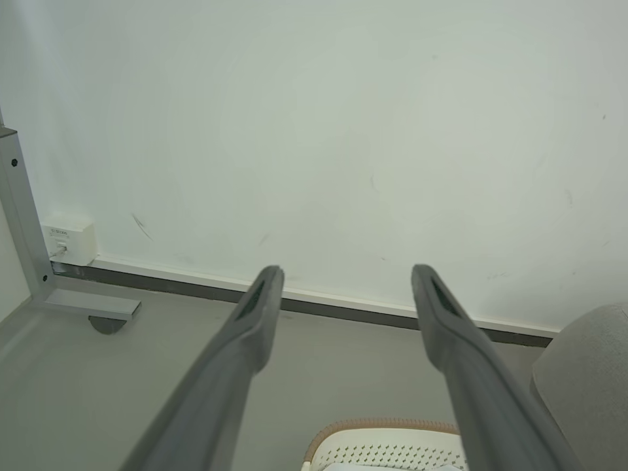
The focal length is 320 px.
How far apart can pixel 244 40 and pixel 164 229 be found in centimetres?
41.8

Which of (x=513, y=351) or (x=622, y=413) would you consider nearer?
(x=622, y=413)

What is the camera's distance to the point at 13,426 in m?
0.485

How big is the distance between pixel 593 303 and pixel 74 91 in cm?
127.9

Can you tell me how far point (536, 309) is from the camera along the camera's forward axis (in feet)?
2.611

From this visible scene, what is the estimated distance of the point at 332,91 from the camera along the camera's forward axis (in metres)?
0.577

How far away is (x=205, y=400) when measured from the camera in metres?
0.065

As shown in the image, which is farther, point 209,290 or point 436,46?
point 209,290

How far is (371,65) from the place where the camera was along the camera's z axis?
21.82 inches

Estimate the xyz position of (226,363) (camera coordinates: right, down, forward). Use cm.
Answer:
(-2.0, 3.0, 7.4)

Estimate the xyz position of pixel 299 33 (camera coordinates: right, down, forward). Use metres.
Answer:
(-0.024, -0.335, 0.539)

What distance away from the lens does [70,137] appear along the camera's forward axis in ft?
2.091

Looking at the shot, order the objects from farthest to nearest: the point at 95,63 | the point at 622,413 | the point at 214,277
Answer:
the point at 214,277, the point at 95,63, the point at 622,413

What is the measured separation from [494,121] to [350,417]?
63.3cm

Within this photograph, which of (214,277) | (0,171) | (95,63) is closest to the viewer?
(0,171)

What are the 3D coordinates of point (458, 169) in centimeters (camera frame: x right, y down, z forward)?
(29.3, -13.4, 62.9)

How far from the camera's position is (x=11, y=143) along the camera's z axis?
1.622 ft

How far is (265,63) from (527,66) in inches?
18.20

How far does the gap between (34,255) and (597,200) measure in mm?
1130

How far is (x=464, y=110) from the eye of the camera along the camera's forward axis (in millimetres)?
578

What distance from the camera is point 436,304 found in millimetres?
86

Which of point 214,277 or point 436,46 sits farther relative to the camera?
point 214,277

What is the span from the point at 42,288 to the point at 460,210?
0.846 m
